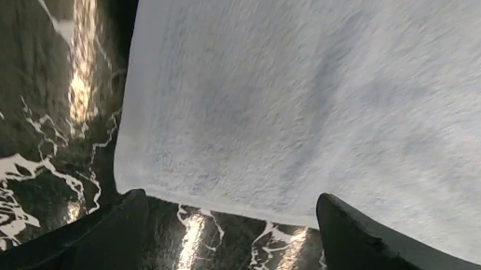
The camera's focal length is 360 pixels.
> left or right of the gripper, the towel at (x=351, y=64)? Answer in a sentence.
Compared with the jaws, the towel is off to the right.
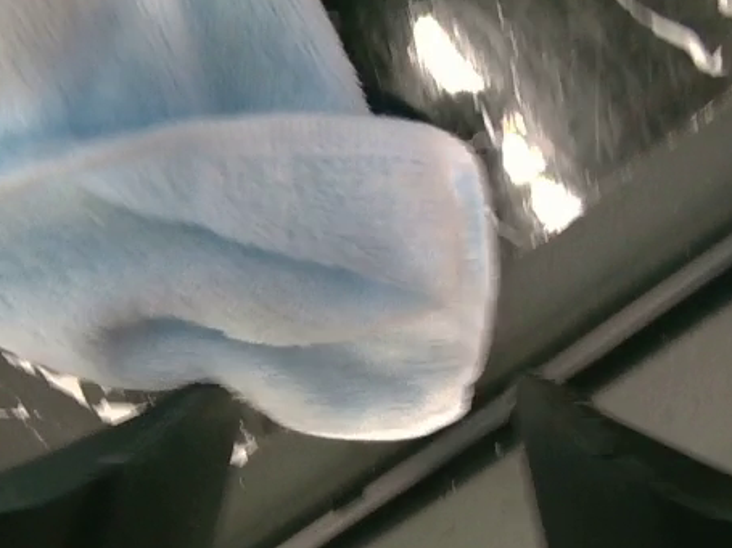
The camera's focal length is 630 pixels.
> left or right of the gripper, the blue towel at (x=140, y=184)? Answer in a sentence.
Compared with the jaws, the blue towel is off to the left.
